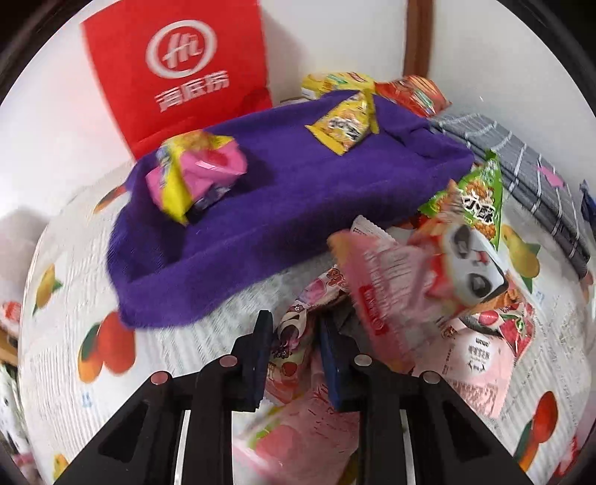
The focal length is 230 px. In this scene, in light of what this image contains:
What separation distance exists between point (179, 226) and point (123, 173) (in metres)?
0.249

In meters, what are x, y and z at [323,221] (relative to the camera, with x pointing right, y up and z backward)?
(0.018, 0.022, -0.134)

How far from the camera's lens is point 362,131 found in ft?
0.724

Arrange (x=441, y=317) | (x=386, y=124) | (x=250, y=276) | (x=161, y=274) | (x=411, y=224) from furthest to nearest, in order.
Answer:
(x=386, y=124) > (x=411, y=224) > (x=250, y=276) > (x=161, y=274) > (x=441, y=317)

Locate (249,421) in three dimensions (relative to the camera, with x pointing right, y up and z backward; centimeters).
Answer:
(-2.3, -8.6, -9.8)

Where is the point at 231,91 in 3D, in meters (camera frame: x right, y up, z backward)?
(-0.084, 0.228, -0.242)

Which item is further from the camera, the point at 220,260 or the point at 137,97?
the point at 137,97

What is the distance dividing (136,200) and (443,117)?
430 millimetres

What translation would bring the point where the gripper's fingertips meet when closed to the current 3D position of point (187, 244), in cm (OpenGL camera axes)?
(-8.4, 4.6, -3.7)

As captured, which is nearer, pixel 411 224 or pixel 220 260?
pixel 220 260

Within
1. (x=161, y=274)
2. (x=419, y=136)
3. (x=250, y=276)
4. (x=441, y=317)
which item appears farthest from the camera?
(x=419, y=136)

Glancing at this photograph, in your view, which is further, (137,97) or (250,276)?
(137,97)

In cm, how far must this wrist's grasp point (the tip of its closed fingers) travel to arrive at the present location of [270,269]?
3.2

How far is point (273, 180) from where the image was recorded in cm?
20.4

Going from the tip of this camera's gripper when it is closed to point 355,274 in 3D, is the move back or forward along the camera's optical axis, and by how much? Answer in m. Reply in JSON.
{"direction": "back", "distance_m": 0.026}

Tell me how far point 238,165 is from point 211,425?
0.524 feet

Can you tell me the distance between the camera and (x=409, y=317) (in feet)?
0.291

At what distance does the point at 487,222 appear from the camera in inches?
4.89

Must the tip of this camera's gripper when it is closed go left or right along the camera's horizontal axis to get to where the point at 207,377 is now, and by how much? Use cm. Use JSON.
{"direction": "left", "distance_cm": 2.9}

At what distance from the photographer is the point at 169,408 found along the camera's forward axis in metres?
0.054

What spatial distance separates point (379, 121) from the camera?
0.845ft

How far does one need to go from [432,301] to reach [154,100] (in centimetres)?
33.9

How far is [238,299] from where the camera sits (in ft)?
0.463

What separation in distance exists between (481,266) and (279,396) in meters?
0.111

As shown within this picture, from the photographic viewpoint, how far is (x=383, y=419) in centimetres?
4.9

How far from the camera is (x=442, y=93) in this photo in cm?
31.4
